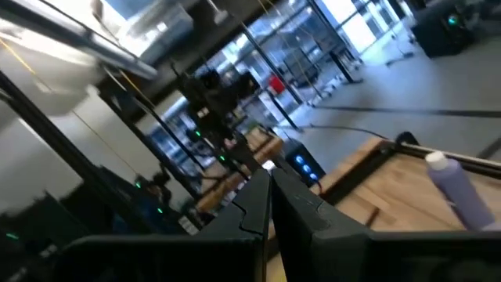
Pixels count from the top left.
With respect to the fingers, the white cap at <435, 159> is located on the right.
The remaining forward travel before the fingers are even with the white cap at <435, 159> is 296mm.
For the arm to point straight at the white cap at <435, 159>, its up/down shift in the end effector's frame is 128mm down.
